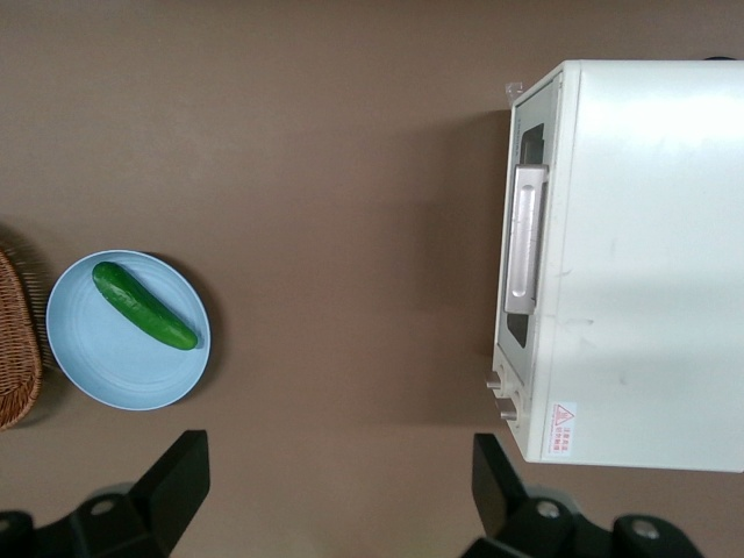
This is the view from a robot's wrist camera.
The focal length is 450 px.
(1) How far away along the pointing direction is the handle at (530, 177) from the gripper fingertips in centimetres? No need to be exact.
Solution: ~25 centimetres
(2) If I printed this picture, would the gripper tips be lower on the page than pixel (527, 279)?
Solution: Yes
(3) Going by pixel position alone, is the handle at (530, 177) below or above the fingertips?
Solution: Above
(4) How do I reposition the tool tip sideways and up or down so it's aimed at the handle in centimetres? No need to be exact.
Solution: Right 14 centimetres, up 11 centimetres
